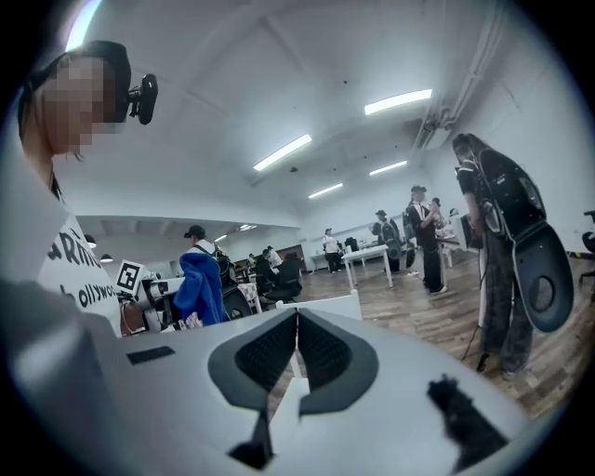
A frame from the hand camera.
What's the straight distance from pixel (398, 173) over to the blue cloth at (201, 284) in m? 6.23
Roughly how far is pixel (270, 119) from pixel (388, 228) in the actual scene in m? 3.66
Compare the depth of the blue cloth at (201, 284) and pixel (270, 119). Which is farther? pixel (270, 119)
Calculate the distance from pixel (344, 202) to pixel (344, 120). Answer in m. 3.04
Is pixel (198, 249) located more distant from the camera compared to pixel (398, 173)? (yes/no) No.
